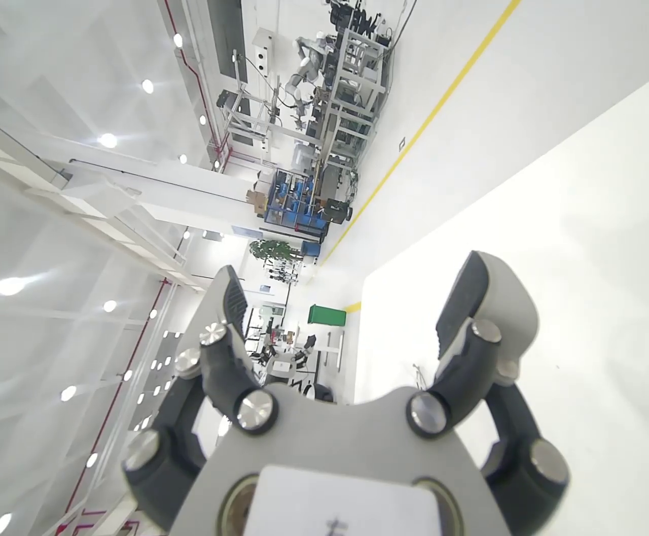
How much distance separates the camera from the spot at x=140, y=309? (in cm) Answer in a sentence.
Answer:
From the viewpoint of this photo, the spot at x=140, y=309 is 527.8 cm away.
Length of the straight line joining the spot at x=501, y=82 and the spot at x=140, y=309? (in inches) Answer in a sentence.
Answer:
The estimated distance from the spot at x=140, y=309 to the spot at x=501, y=82 is 287.3 in.
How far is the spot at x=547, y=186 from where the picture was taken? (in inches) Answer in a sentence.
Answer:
The spot at x=547, y=186 appears at a camera distance of 11.1 in.
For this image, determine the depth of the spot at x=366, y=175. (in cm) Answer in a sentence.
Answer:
The camera is separated from the spot at x=366, y=175 by 361.5 cm.
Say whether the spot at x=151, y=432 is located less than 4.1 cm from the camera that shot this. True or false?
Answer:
False.
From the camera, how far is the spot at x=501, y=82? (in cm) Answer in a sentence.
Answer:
From the lens, the spot at x=501, y=82 is about 131.6 cm away.
